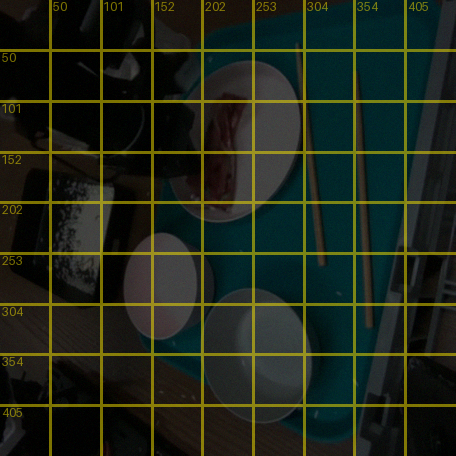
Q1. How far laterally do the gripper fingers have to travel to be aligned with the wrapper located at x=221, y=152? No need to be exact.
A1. 16 millimetres to the right

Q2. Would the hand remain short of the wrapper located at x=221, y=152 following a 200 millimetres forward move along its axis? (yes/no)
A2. Yes

